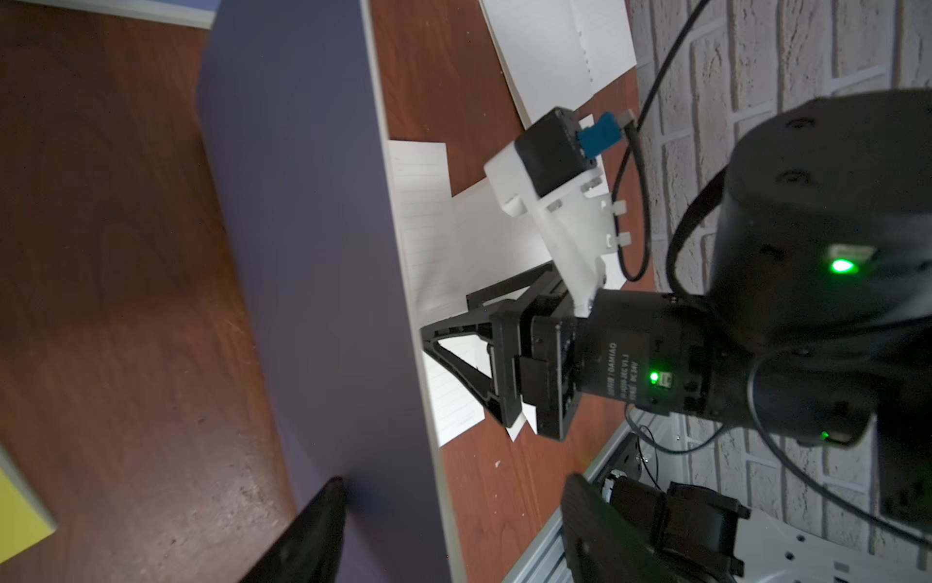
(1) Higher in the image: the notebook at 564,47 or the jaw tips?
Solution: The notebook at 564,47 is higher in the image.
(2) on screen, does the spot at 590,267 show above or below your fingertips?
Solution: In the photo, the spot at 590,267 is above the fingertips.
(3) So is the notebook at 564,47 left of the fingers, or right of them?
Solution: Right, no doubt.
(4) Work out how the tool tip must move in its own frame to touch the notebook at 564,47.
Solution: It's 0.112 metres right, 0.154 metres up and 0.362 metres forward.
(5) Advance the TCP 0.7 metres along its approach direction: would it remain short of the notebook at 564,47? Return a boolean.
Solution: false
